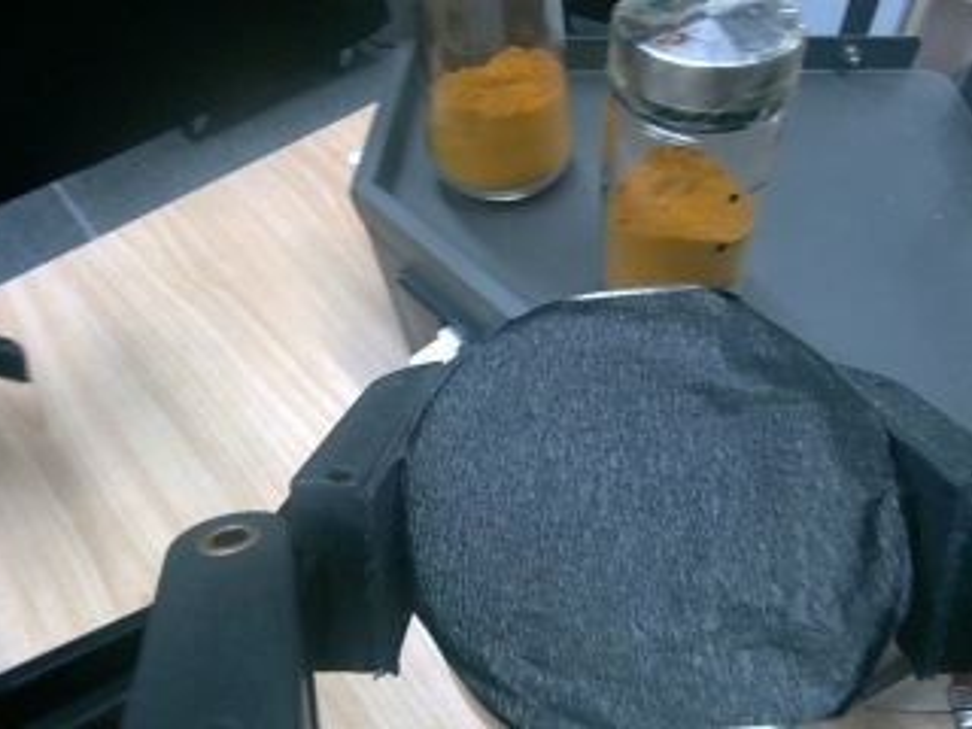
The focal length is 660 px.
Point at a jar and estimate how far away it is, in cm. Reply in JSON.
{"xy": [703, 56], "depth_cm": 18.6}
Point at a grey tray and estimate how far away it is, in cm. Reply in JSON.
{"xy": [909, 271], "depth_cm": 29.0}
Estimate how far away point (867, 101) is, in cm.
36.4
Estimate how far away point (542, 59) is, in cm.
26.3
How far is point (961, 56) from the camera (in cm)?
167.4
